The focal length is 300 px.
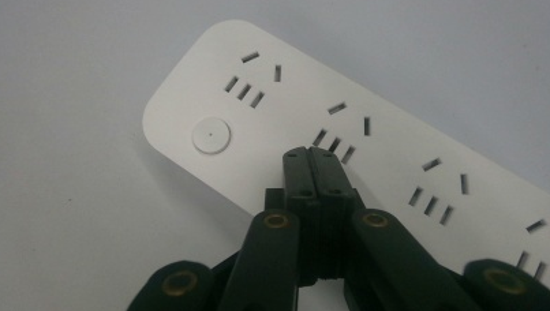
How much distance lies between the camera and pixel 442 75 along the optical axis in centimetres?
15.9

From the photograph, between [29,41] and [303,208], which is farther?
[29,41]

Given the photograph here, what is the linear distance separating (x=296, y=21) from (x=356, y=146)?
91mm

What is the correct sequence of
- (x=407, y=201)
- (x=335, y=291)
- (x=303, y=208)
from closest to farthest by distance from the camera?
(x=303, y=208)
(x=407, y=201)
(x=335, y=291)

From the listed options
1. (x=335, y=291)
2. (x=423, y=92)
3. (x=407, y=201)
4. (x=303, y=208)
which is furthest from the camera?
(x=423, y=92)

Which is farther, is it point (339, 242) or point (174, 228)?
point (174, 228)

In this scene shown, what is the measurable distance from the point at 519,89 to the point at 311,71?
0.12 m

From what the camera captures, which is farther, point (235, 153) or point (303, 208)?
point (235, 153)

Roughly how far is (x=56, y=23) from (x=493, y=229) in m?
0.23

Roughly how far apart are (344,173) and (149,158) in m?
0.10

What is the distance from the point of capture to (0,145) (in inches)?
5.88

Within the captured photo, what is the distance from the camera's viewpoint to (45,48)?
163mm

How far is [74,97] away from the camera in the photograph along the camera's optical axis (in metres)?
0.16

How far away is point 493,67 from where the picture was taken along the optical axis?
16.0 centimetres

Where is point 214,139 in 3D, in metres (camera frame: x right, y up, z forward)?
(-0.023, 0.006, 0.115)

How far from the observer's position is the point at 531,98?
0.16m

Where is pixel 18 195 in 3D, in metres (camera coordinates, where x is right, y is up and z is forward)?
(-0.125, -0.020, 0.143)

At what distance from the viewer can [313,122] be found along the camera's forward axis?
118 mm

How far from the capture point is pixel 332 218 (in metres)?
0.07

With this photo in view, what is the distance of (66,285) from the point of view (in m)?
0.13

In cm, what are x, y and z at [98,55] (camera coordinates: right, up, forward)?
(-9.7, 5.5, 16.2)

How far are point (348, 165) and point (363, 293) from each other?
0.06 metres

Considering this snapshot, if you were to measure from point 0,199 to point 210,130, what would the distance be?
4.55 inches
